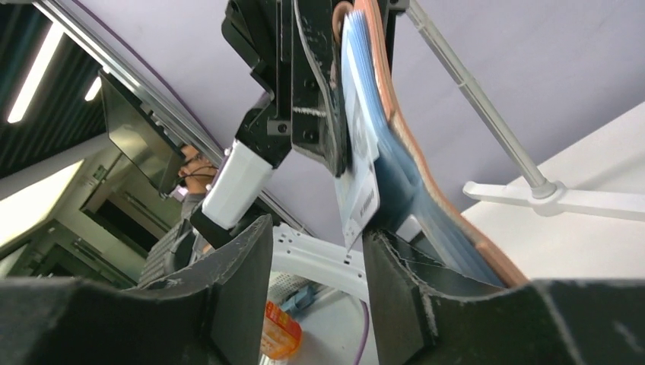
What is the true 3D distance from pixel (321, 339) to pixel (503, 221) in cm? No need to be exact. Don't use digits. Forty-six centimetres
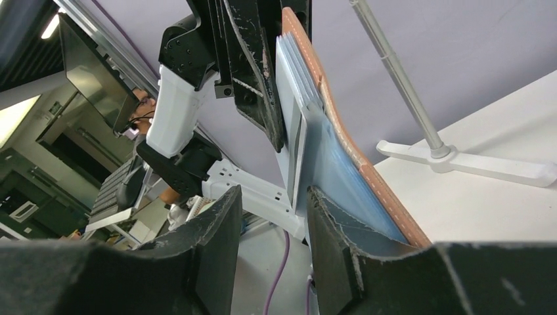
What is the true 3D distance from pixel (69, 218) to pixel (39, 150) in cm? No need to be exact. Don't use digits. One hundred twenty centimetres
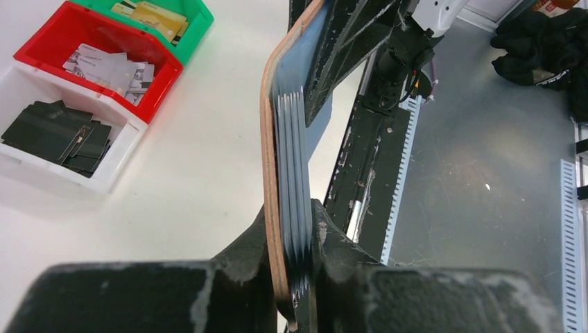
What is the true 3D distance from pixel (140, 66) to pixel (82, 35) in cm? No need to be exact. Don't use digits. Ten centimetres
